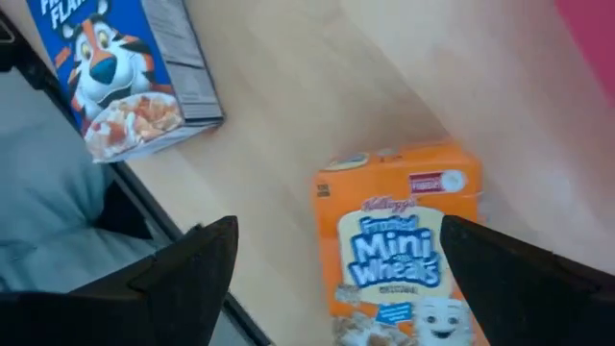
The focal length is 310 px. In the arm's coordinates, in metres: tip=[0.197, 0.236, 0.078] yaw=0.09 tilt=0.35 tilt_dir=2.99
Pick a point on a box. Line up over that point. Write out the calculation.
Box: at (120, 42)
Going straight down, the gripper lands at: (355, 200)
Error right in the image ≈ -0.134 m
Error up in the image ≈ 0.070 m
Image right, in the arm's axes = (cos(yaw), sin(yaw)) = (cos(0.09), sin(0.09)) = (0.996, 0.090)
Image up, in the arm's axes = (-sin(yaw), cos(yaw)) = (-0.090, 0.996)
Move = error right × image right + error up × image up = -0.134 × (0.996, 0.090) + 0.070 × (-0.090, 0.996) = (-0.140, 0.058) m
Target = tip + move = (0.197, 0.236) + (-0.140, 0.058) = (0.057, 0.294) m
Length of the move = √((-0.140)² + 0.058²) = 0.152 m
Lined up already (within 0.02 m)? 0.152 ≥ 0.02, so no
